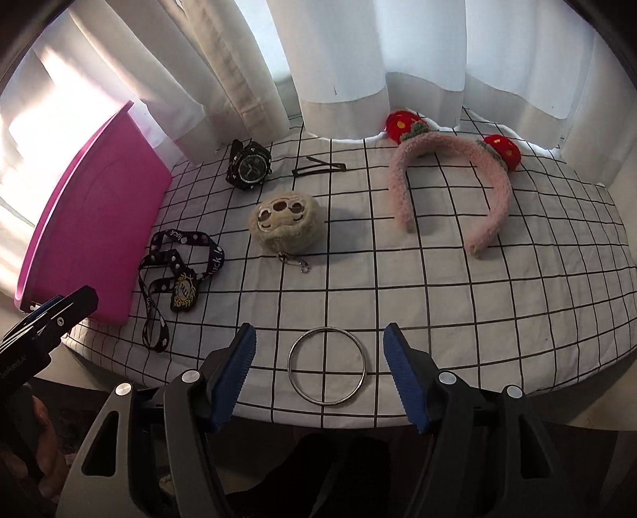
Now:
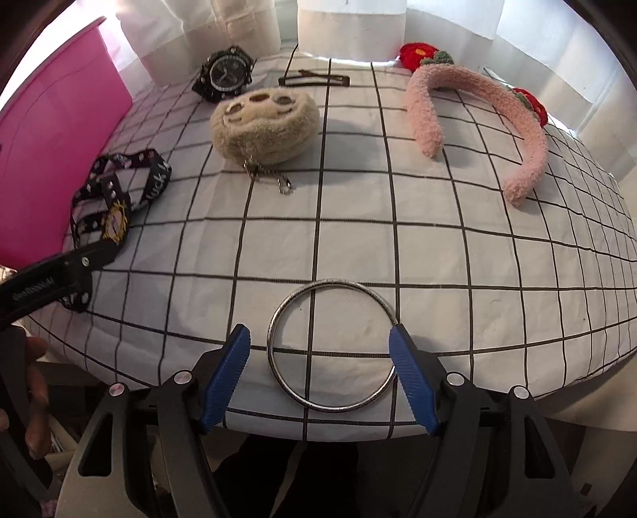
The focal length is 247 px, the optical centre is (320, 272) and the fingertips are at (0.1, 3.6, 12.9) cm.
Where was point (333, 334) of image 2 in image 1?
[337, 360]
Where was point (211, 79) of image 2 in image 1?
[240, 175]
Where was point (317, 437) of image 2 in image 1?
[329, 425]
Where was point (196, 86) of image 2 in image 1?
[228, 179]
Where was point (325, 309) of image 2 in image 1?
[333, 345]
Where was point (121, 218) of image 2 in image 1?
[189, 286]
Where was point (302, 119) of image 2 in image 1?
[310, 223]
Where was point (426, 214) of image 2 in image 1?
[399, 279]
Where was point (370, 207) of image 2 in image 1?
[360, 279]
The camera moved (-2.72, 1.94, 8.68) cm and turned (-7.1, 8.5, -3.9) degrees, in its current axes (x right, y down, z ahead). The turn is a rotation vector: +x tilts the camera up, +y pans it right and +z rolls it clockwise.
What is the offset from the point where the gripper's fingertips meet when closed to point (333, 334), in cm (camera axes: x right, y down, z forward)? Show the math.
In image 1: (337, 360)
Lens distortion: small
Corrected for the turn = (337, 360) rotated by (7.1, -8.5, 3.9) degrees = (296, 327)
Shift in x = 296 − 333 = -37 px
Pixels from centre = 296 − 320 = -24 px
Depth = (focal length × move right − pixels from centre × move ahead) ÷ shift = (247 × (-2.72) − (-24) × 8.68) ÷ (-37) = (-671.84 − (-208.32)) ÷ (-37) = -463.52 ÷ (-37) = 12.5 cm
Right of the camera = (x − centre x) × depth ÷ focal length = (333 − 320) × 12.5 ÷ 247 = 0.7 cm
Down from the camera = (y − centre y) × depth ÷ focal length = (334 − 272) × 12.5 ÷ 247 = 3.1 cm
Offset = (right, down, depth) − fingertips = (0.7, 3.1, 12.5) − (0.1, 3.6, 12.9) = (0.6, -0.5, -0.4) cm
If I closed now, would that point be between the fingertips? yes
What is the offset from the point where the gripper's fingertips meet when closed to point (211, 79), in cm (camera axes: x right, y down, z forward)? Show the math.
In image 1: (240, 175)
Lens distortion: too large to triangulate
Depth ≈ 16.0 cm
Right of the camera ≈ -10.2 cm
Down from the camera ≈ -18.1 cm
Offset = (right, down, depth) − fingertips = (-10.2, -18.1, 16.0) − (0.1, 3.6, 12.9) = (-10.3, -21.7, 3.1) cm
If I closed now, would that point be between the fingertips? no
